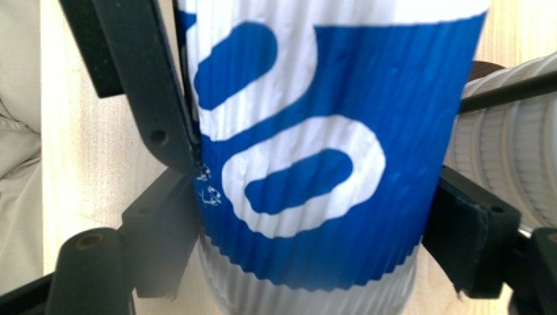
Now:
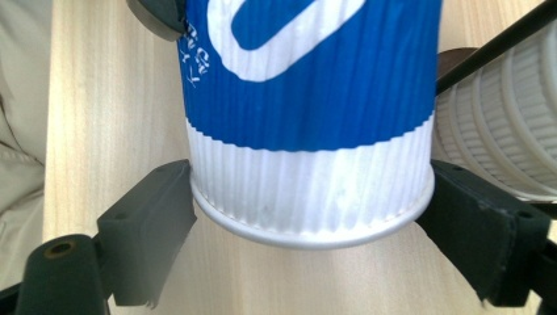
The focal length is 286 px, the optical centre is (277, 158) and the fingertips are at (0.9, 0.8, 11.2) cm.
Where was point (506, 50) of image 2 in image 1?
[512, 101]
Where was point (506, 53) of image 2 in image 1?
[512, 103]
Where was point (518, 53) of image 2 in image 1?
[524, 105]
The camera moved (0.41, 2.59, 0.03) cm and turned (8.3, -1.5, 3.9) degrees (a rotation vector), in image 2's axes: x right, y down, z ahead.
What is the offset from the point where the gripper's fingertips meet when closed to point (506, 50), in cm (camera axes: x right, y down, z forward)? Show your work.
In image 1: (512, 101)
Lens distortion: small
Without the rotation = (512, 101) rotated by (-8.3, 1.5, -3.9) degrees = (516, 126)
Disparity in y = 126 - 50 = 76 px
Pixels from centre = 126 - 158 = -32 px
Depth = (focal length * move down - pixels from centre * move ahead) / disparity = (286 * 2.59 - (-32) * 0.03) / 76 = (740.74 - (-0.96)) / 76 = 741.7 / 76 = 9.8 cm
Right of the camera = (x - centre x) * depth / focal length = (506 - 277) * 9.8 / 286 = 7.8 cm
Down from the camera = (y - centre y) * depth / focal length = (50 - 158) * 9.8 / 286 = -3.7 cm
Offset = (right, down, depth) - fingertips = (7.8, -3.7, 9.8) - (0.9, 0.8, 11.2) = (6.9, -4.5, -1.4) cm
Between the fingers? no
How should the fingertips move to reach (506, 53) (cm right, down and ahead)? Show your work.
In image 1: (512, 103)
Lens distortion: small
Without the rotation = (512, 103) rotated by (-8.3, 1.5, -3.9) degrees = (517, 128)
Disparity in y = 128 - 53 = 75 px
Pixels from centre = 128 - 158 = -30 px
Depth = (focal length * move down - pixels from centre * move ahead) / disparity = (286 * 2.59 - (-30) * 0.03) / 75 = (740.74 - (-0.9)) / 75 = 741.64 / 75 = 9.9 cm
Right of the camera = (x - centre x) * depth / focal length = (506 - 277) * 9.9 / 286 = 7.9 cm
Down from the camera = (y - centre y) * depth / focal length = (53 - 158) * 9.9 / 286 = -3.6 cm
Offset = (right, down, depth) - fingertips = (7.9, -3.6, 9.9) - (0.9, 0.8, 11.2) = (7.0, -4.4, -1.3) cm
Between the fingers? no
